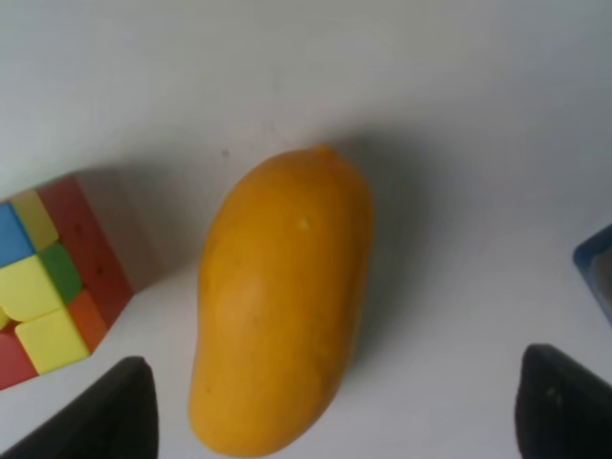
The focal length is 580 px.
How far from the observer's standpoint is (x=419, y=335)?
0.253 metres

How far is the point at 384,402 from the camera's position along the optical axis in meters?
0.259

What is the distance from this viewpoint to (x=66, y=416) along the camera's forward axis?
8.5 centimetres

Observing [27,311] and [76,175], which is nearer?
[27,311]

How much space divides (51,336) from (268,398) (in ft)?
0.236

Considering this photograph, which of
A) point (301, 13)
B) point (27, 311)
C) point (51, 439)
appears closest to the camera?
point (51, 439)

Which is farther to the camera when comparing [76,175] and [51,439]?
[76,175]

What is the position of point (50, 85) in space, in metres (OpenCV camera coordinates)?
(-0.096, -0.053, 0.222)

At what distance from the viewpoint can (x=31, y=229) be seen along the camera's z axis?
0.185m

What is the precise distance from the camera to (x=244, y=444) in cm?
20.1

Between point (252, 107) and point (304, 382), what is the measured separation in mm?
107

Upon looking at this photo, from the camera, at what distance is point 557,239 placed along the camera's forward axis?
24.7 cm

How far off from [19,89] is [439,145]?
0.537ft

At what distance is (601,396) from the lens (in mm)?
86

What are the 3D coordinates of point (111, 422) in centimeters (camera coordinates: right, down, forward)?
(-3.0, 3.0, 9.0)

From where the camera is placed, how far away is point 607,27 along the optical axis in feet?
0.752

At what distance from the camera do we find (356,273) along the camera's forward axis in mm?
197

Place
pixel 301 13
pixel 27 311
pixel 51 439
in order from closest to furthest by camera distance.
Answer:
1. pixel 51 439
2. pixel 27 311
3. pixel 301 13

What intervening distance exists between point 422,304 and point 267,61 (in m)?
0.120

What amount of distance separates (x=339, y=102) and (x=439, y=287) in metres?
0.089

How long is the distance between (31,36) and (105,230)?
77 mm

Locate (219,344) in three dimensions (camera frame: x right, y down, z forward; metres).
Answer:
(-0.028, 0.039, 0.193)

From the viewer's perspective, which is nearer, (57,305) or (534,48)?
(57,305)
